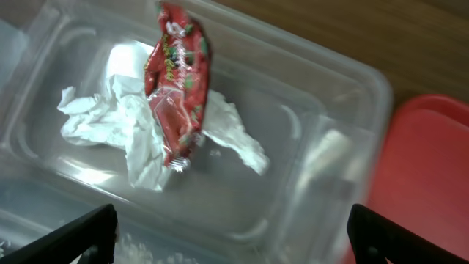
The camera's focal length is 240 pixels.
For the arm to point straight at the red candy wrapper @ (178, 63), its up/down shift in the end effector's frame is 4 centimetres up.
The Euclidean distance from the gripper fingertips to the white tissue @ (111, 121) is 18 centimetres.
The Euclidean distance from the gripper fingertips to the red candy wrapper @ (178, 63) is 14 centimetres.
